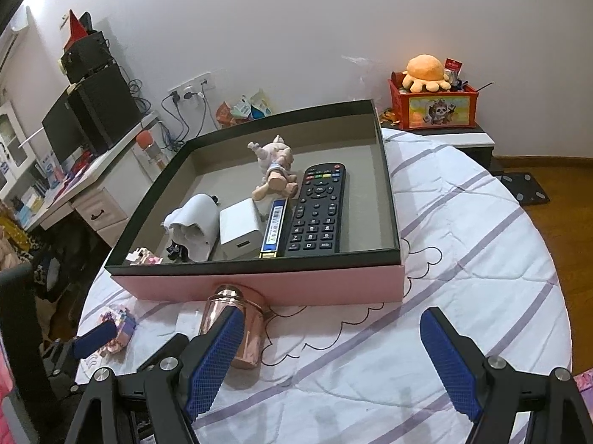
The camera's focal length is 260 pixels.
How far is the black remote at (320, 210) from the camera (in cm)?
24.4
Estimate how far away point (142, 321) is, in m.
0.213
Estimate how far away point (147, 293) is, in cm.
21.5
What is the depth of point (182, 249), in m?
0.247
